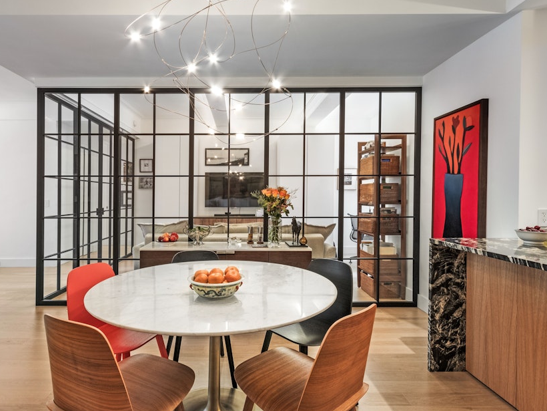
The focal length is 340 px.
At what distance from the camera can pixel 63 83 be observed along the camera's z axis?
351 centimetres

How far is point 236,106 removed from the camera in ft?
12.3

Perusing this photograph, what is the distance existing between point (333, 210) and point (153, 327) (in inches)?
115

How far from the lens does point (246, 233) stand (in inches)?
152

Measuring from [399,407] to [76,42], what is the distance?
3524 millimetres

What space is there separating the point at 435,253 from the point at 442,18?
1.70m

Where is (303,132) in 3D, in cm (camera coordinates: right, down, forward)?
(33, -82, 382)

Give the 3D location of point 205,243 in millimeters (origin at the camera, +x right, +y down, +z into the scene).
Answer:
(-742, 403, 3568)

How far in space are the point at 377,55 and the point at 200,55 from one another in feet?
5.33

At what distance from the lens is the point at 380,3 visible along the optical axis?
2.40m

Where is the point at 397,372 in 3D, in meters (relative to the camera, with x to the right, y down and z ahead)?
(0.87, 1.18, 2.52)

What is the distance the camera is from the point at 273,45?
280 cm

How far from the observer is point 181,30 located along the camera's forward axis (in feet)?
7.87

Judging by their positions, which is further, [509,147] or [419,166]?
[419,166]

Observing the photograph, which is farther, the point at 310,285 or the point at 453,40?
the point at 453,40

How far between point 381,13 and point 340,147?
158 cm

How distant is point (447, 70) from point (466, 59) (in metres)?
0.29

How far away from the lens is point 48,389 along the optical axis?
6.79 feet

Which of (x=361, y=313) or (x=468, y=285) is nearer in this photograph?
(x=361, y=313)

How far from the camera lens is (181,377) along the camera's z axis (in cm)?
144

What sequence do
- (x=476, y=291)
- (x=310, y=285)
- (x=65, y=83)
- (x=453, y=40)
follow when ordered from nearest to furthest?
(x=310, y=285), (x=476, y=291), (x=453, y=40), (x=65, y=83)

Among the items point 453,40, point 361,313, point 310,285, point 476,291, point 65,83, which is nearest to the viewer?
point 361,313

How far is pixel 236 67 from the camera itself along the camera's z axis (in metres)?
3.29
